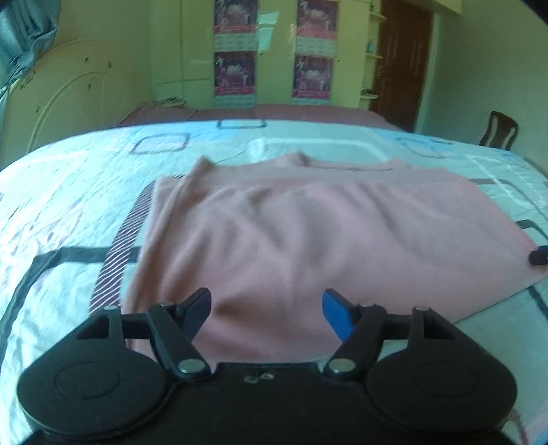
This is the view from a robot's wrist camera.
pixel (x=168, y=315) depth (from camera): 8.7 centimetres
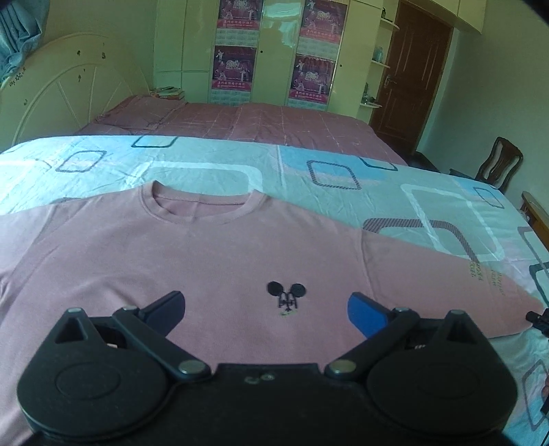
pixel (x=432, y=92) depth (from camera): 238.4 centimetres
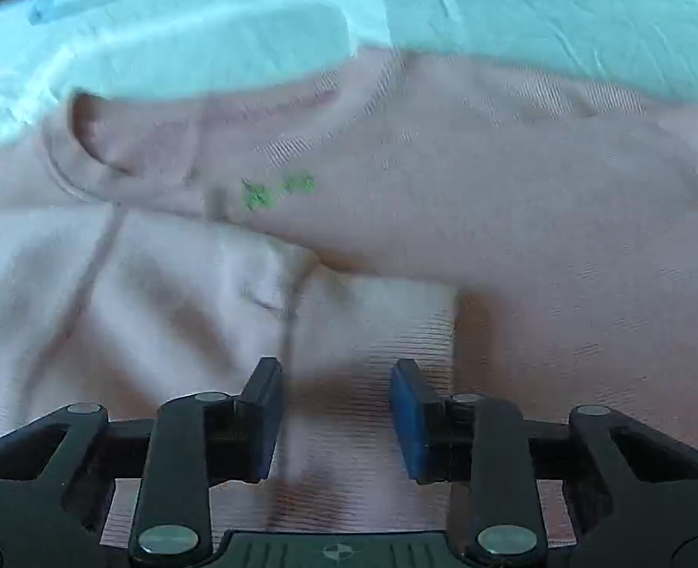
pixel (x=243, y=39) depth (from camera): 32.7 centimetres
